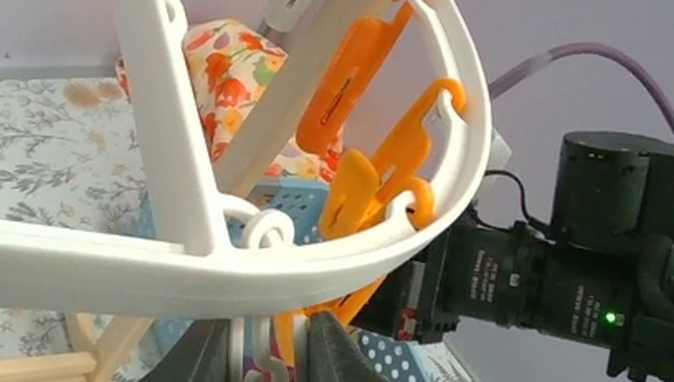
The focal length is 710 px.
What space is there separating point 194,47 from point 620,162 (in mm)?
563

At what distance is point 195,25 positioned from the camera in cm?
85.1

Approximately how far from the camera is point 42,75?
76.9 centimetres

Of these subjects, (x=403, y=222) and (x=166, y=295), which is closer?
(x=166, y=295)

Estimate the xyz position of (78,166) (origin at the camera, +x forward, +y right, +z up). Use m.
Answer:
(0.701, -0.262, 0.025)

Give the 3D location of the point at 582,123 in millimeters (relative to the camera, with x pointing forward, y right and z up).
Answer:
(758, 251, 69)

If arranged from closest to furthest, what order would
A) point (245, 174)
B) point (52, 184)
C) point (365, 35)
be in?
point (365, 35), point (245, 174), point (52, 184)

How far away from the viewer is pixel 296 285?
12.4 centimetres

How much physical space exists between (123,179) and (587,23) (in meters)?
0.495

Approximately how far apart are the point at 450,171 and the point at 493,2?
2.123 feet

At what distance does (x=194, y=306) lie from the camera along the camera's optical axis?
0.381 ft

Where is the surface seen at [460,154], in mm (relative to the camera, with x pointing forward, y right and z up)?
(210, 35, 10)

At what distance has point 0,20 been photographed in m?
0.714

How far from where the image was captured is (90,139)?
0.736 m

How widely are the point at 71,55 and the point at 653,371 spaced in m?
0.685

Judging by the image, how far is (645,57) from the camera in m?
0.709

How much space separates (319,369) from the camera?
10.6cm

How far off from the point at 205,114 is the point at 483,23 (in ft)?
1.068

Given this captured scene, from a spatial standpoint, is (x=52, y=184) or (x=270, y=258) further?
(x=52, y=184)

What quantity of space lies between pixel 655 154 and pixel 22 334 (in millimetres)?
463

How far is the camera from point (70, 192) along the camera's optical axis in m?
0.670

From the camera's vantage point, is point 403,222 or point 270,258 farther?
point 403,222

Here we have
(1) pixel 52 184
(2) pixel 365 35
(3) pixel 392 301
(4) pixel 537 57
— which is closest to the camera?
(2) pixel 365 35
